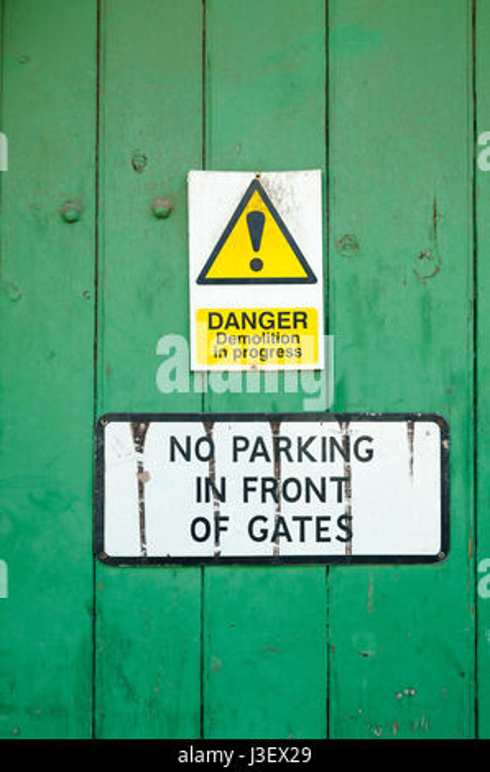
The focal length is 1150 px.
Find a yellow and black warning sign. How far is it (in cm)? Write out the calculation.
Location: (255, 270)
Opposite edges: (254, 173), (258, 368)
Size in pixels = √((258 − 254)² + (368 − 173)²) = 195 px
Physical size ≈ 29.5 cm
Depth = focal length × physical size / size in pixels = 1150 × 29.5 / 195 = 174.0 cm
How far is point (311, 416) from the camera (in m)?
1.743
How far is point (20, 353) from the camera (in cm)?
175.0
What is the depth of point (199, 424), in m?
1.739
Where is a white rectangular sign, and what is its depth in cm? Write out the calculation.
Location: (273, 490)
Opposite edges: (96, 490), (448, 487)
Size in pixels = √((448 − 96)² + (490 − 487)²) = 352 px
Physical size ≈ 53.1 cm
Depth = focal length × physical size / size in pixels = 1150 × 53.1 / 352 = 173.5 cm
